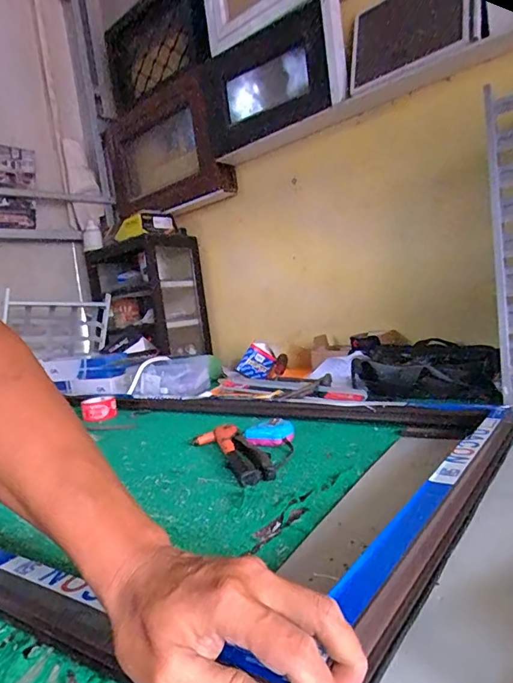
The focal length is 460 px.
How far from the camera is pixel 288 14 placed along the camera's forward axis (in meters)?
1.122

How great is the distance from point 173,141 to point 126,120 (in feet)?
0.949

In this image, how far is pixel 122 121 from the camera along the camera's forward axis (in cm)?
174.2

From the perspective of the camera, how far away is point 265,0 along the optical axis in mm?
1205

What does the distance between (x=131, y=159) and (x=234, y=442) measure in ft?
4.569

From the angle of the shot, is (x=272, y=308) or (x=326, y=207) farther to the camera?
(x=272, y=308)

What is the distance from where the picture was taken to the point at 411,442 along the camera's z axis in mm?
691

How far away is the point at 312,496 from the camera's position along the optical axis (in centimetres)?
54.2

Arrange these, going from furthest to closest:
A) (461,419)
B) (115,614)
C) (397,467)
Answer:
(461,419) → (397,467) → (115,614)

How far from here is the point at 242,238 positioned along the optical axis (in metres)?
1.518

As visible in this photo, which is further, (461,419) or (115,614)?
(461,419)

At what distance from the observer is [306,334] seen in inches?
56.17

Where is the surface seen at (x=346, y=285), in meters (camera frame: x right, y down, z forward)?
(0.264, -0.164, 1.330)

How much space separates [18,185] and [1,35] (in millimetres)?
612

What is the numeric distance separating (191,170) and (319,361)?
31.40 inches

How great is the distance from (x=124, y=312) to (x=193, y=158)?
59.8 centimetres

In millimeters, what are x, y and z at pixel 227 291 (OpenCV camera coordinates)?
(-100, -177, 1606)

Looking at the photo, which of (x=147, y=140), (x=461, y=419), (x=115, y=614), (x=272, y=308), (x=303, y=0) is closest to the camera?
(x=115, y=614)

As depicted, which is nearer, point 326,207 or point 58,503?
point 58,503

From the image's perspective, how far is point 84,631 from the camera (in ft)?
1.123

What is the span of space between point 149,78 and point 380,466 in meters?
1.628

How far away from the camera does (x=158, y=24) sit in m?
1.603

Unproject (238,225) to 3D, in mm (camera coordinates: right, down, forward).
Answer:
(-58, -382, 1500)
